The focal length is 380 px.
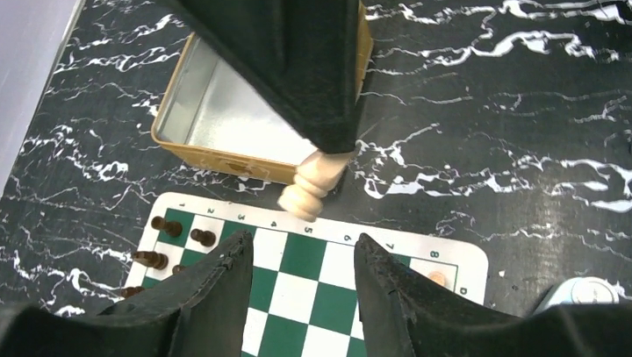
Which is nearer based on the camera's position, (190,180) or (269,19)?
(269,19)

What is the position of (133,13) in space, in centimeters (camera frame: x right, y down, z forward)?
(-26.1, -23.7, 54.5)

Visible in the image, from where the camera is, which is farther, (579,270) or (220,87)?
(220,87)

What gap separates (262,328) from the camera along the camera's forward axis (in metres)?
0.327

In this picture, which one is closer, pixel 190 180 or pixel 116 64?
pixel 190 180

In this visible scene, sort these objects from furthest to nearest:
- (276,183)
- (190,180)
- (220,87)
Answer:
(220,87)
(190,180)
(276,183)

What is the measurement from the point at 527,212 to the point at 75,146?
516 millimetres

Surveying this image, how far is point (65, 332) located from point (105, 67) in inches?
22.65

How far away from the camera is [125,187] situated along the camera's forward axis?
1.423 feet

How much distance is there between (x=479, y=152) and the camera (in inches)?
13.05

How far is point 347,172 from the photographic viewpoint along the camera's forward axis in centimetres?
36.0

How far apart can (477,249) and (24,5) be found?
26.07 inches

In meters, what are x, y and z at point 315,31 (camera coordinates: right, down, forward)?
(0.000, -0.045, 0.119)

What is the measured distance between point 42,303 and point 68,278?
0.042m

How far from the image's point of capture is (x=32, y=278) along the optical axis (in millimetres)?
427

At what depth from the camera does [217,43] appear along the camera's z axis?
0.367ft

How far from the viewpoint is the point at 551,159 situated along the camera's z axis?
1.026 ft

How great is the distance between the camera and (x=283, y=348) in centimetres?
31.6

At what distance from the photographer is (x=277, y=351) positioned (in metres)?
0.317

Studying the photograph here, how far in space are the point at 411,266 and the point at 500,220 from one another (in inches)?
3.17

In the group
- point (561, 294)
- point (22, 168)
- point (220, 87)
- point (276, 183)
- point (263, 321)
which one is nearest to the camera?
point (561, 294)

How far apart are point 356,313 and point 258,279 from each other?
9.5 cm

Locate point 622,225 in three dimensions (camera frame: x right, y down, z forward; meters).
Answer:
(0.228, 0.035, 0.282)
